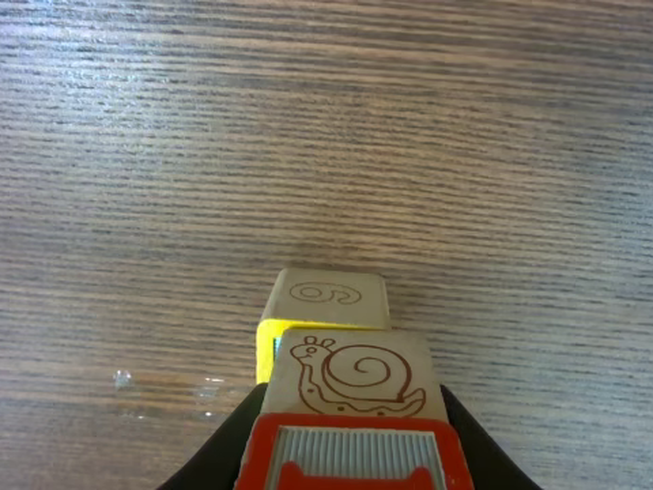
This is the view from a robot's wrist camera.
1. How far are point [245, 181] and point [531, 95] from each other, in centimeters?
7.8 cm.
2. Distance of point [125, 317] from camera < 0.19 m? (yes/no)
Yes.
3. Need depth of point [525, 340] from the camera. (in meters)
0.130 m.
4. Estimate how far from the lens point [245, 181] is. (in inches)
4.8 in.
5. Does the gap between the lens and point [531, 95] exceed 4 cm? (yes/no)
Yes.
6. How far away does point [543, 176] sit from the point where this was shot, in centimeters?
11.4 cm.
